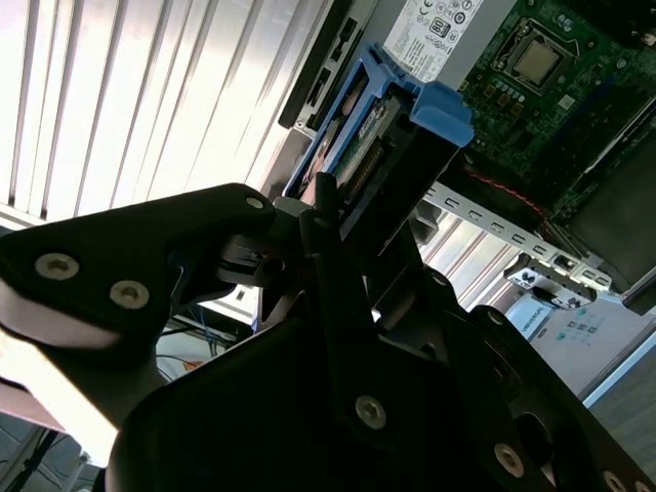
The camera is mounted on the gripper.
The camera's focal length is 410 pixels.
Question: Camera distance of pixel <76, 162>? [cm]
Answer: 48.7 cm from the camera.

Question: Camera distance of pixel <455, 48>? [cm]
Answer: 26.6 cm from the camera.

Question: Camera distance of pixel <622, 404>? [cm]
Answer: 200.7 cm from the camera.

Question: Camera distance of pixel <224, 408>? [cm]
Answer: 6.3 cm from the camera.

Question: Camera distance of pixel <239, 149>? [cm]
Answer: 47.1 cm from the camera.

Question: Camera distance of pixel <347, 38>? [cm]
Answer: 25.6 cm from the camera.

